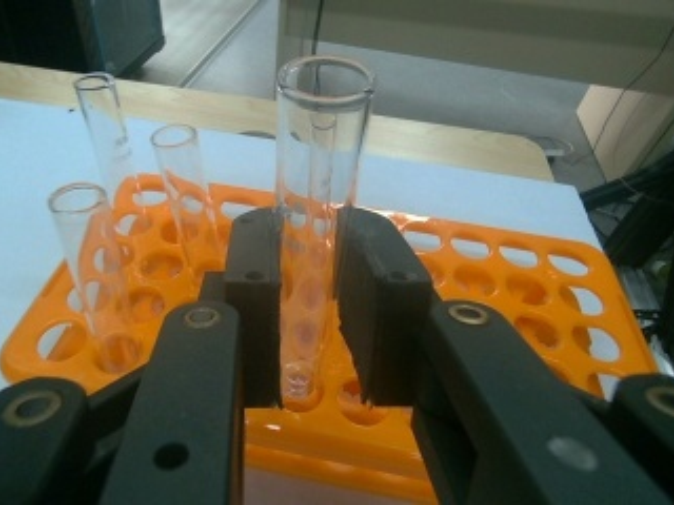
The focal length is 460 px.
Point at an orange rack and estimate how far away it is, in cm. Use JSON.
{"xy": [540, 278], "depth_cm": 20.1}
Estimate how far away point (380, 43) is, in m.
1.349
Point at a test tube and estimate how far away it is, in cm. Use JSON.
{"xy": [78, 205], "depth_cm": 12.9}
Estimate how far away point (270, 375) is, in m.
0.082
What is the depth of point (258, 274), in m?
0.080
